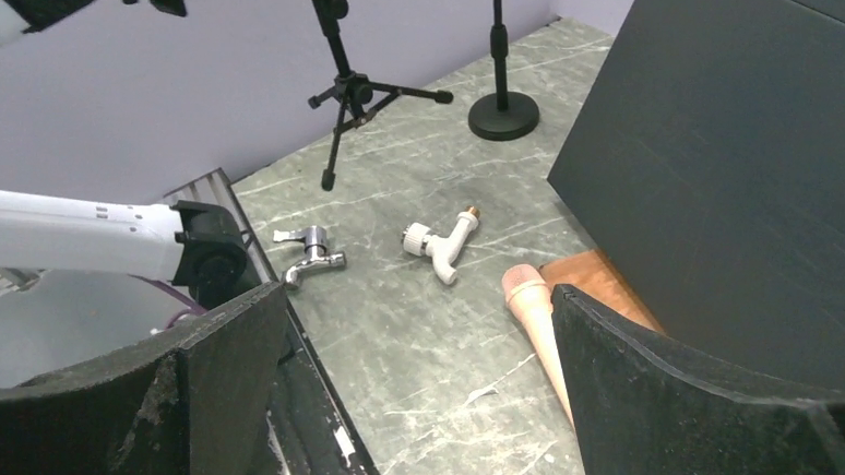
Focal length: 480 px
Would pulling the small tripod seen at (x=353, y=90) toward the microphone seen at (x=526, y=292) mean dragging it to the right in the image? Yes.
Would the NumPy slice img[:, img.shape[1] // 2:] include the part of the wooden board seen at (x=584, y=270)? Yes.
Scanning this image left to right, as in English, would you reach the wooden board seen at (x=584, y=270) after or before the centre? After.
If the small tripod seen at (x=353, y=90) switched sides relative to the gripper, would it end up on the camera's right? Yes.
